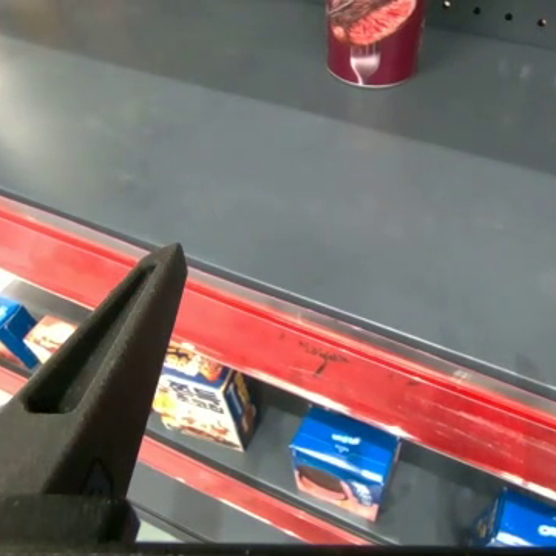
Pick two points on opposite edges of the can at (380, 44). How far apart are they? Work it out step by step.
Actual span ≈ 6.2 cm
Edges: (329, 44), (419, 44)
Span in the image = 419 - 329 = 90 px
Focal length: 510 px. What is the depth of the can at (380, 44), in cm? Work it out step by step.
Depth = focal length × actual span / span in the image = 510 × 6.2 / 90 = 35.1 cm
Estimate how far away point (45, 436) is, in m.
0.071
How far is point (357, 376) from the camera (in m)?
0.241
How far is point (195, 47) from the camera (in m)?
0.387
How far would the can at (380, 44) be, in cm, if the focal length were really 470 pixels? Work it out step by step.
Depth = focal length × actual span / span in the image = 470 × 6.2 / 90 = 32.4 cm
